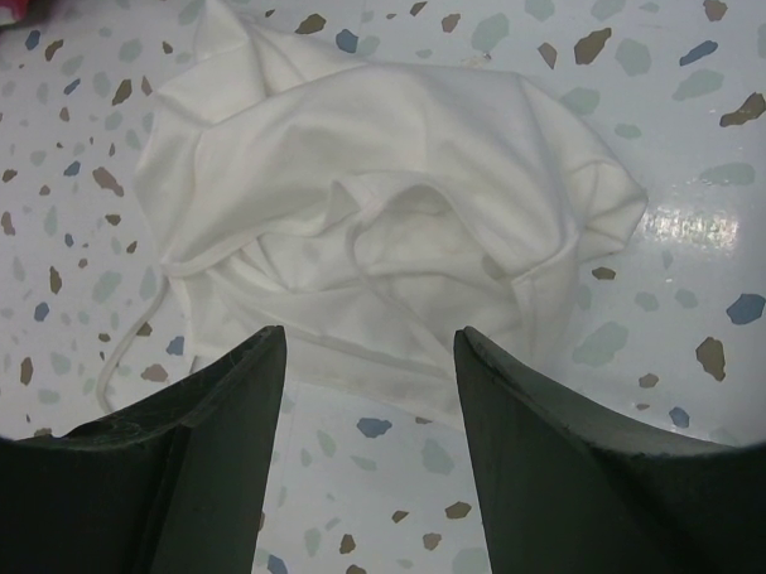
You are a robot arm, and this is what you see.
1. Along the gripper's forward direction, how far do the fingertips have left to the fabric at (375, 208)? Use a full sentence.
Moving straight along its axis, the tool tip reaches the level of the fabric at (375, 208) after 3.4 in.
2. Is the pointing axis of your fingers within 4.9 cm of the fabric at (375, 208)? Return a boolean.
True
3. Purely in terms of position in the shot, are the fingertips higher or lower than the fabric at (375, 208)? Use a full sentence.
In the shot, the fingertips appear lower than the fabric at (375, 208).
